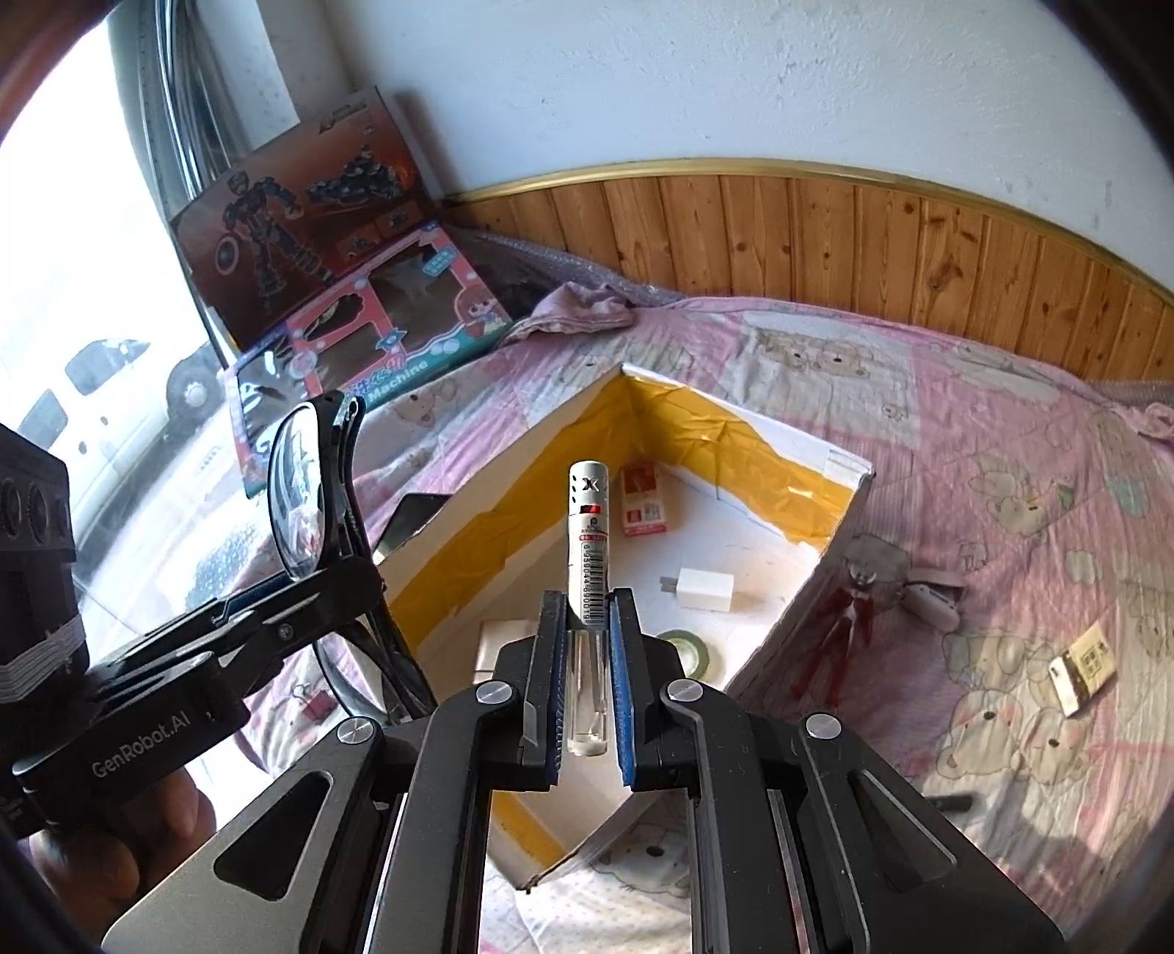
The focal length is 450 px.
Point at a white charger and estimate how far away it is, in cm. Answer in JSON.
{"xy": [705, 588], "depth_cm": 32.0}
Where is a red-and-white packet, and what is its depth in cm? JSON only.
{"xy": [644, 500], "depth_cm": 40.7}
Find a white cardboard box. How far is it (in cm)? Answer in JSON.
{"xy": [844, 470], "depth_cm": 26.2}
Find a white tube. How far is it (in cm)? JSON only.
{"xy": [588, 544], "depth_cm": 12.0}
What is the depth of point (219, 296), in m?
0.557
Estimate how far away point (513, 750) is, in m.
0.067
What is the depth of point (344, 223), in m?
0.618
